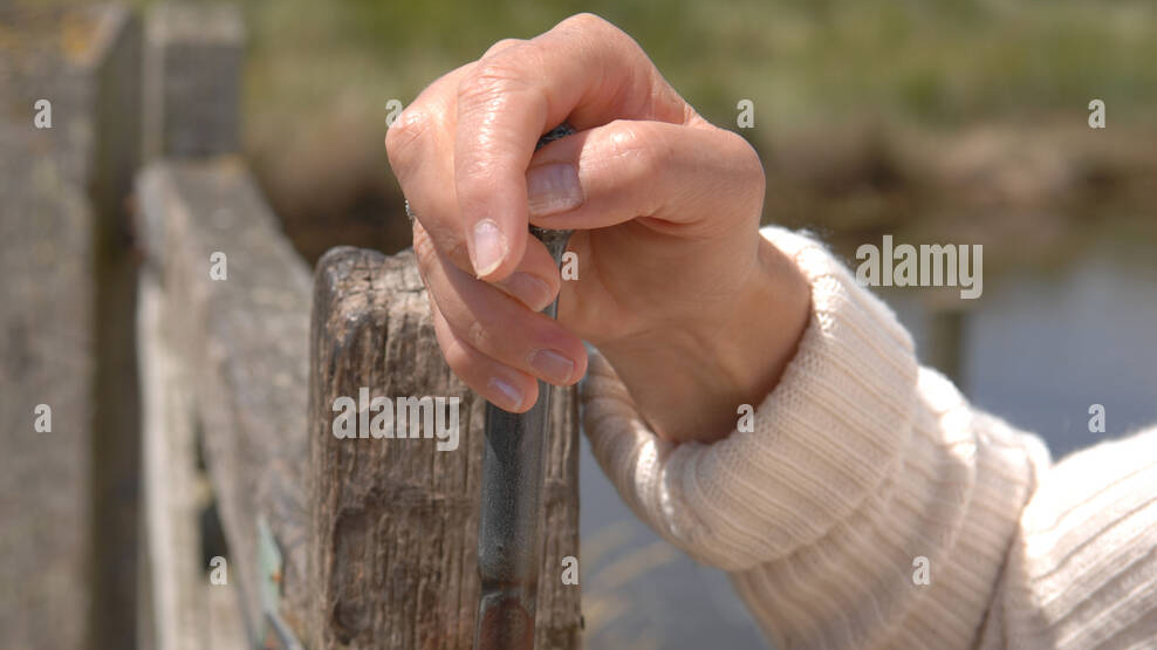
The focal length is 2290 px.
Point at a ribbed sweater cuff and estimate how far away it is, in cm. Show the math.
Pixel: (786, 432)
Opposite edges: (645, 520), (911, 341)
Size in the image = √((911 - 645)² + (520 - 341)²) = 321 px
Real size ≈ 9.9 cm
Depth = focal length · real size / size in the image = 2290 · 9.9 / 321 = 70.6 cm
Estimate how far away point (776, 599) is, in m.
0.754
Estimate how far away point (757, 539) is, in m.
0.714
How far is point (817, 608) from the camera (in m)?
0.759
